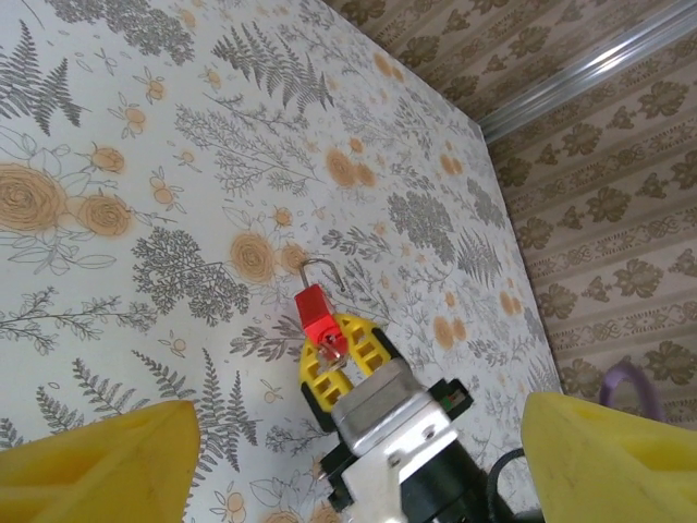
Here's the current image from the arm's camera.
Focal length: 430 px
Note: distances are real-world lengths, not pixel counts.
How far is the point at (223,187) to the point at (100,150)?
Answer: 8.7 centimeters
i need the depth for the point at (198,90)
Answer: 34.5 centimeters
Tell me the distance from the viewpoint to the point at (388,496).
Answer: 17.9 centimeters
The point at (223,187) and the point at (662,90): which is further from the camera?
Answer: the point at (662,90)
